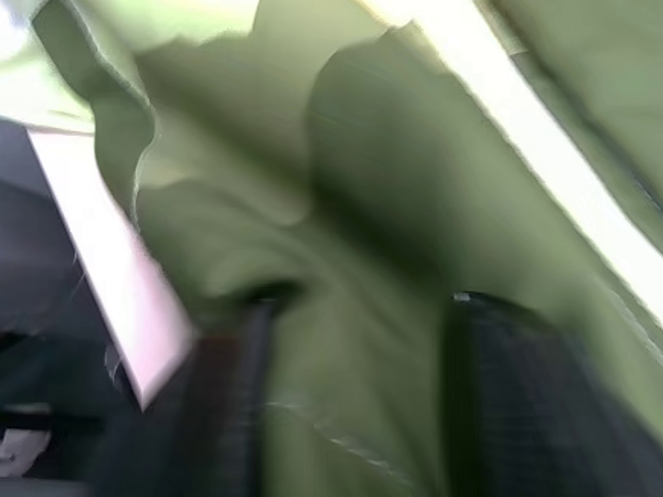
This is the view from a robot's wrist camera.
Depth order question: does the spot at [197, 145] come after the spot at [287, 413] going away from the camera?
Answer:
yes
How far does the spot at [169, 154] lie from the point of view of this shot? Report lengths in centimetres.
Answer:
11.7 cm
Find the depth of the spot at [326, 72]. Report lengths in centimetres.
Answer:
10.5 cm
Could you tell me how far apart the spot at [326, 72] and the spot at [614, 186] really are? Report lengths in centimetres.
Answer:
6.3 cm
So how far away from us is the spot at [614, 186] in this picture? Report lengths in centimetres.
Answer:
12.1 cm
